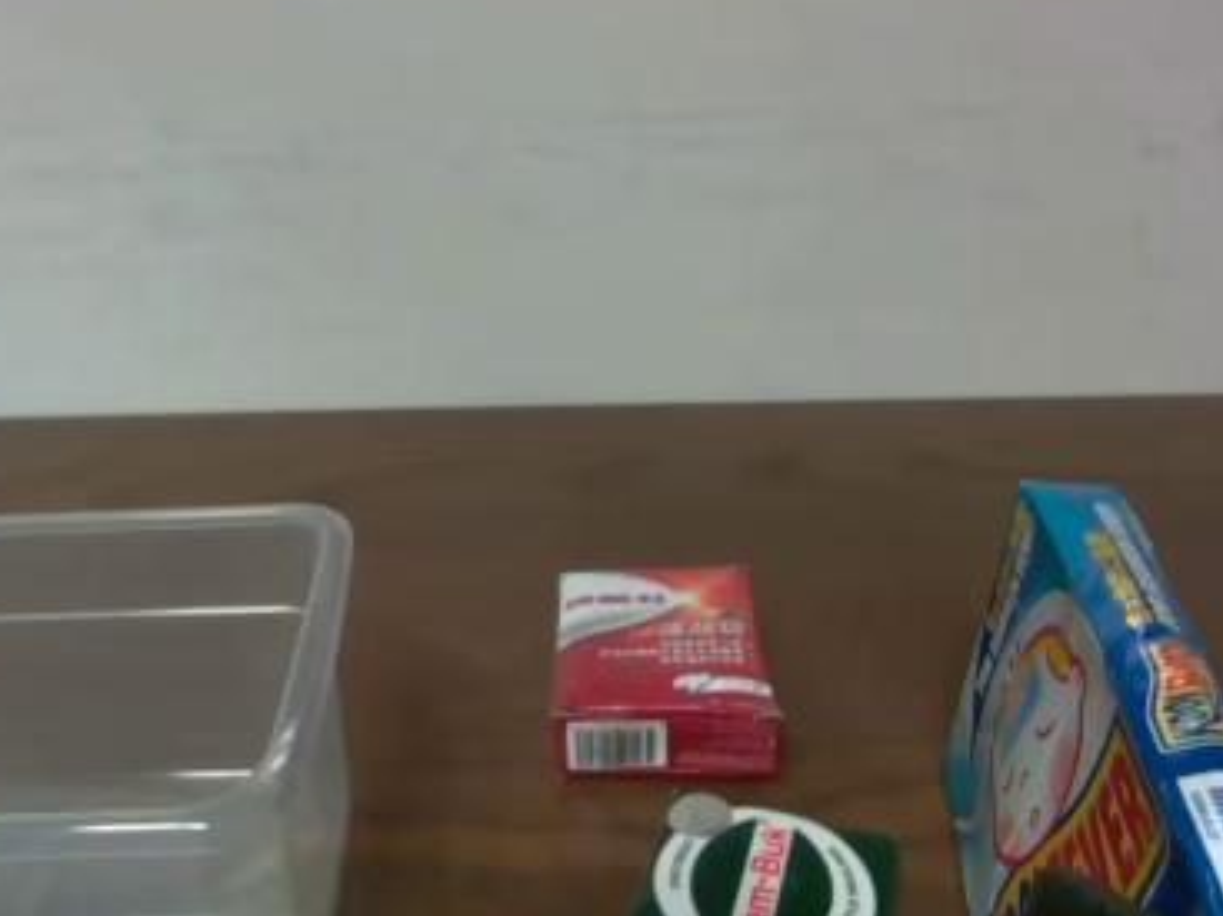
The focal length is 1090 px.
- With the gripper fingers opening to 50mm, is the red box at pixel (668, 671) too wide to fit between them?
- yes
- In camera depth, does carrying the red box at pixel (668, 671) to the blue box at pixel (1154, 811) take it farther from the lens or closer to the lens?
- closer
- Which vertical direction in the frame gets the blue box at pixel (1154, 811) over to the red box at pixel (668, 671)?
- up
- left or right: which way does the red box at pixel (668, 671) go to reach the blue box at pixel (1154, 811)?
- right
